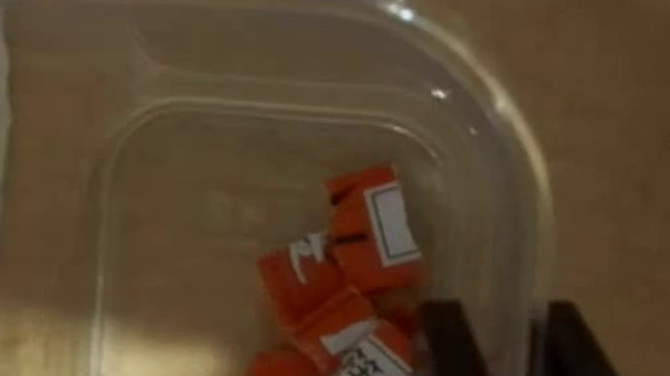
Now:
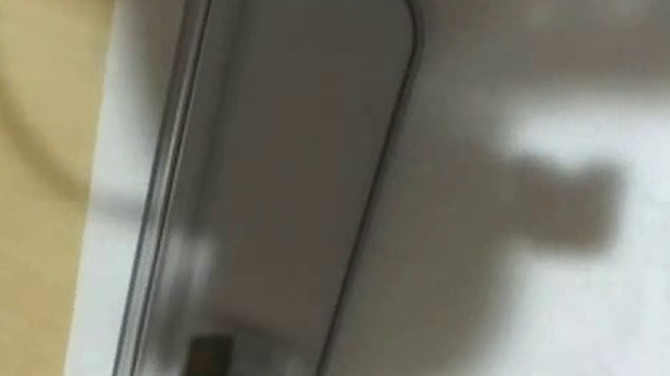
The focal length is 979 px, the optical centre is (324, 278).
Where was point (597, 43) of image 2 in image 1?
out of view
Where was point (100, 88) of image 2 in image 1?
out of view
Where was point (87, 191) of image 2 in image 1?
out of view
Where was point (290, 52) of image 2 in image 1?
out of view
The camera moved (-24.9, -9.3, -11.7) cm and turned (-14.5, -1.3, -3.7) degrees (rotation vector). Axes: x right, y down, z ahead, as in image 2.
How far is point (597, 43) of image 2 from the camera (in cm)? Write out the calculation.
In image 1: out of view, so can't triangulate
Estimated depth ~ 35.1 cm
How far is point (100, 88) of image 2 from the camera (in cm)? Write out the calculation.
In image 1: out of view, so can't triangulate
Estimated depth ~ 40.3 cm
